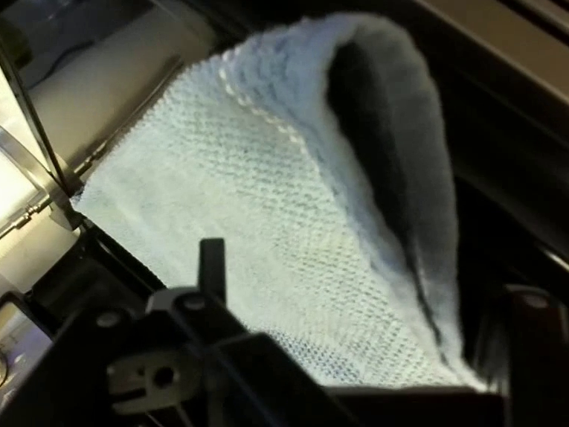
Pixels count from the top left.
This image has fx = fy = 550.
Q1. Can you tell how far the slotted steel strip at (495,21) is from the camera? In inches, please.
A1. Roughly 7.7 in from the viewpoint.

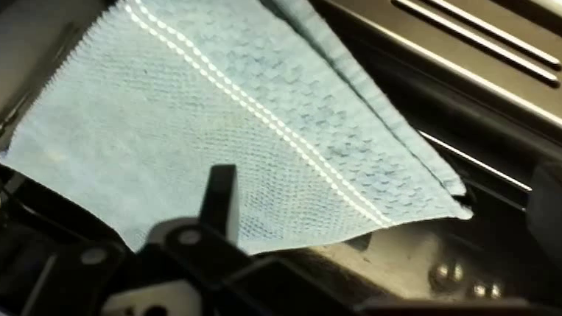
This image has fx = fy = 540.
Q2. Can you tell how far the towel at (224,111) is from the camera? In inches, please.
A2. Roughly 12.1 in from the viewpoint.

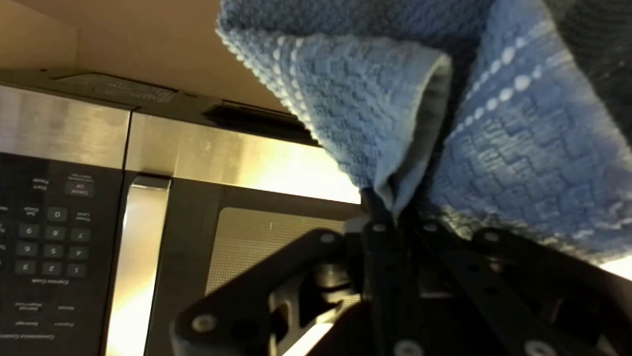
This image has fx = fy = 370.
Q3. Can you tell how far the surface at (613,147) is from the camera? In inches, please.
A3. Roughly 4.1 in from the viewpoint.

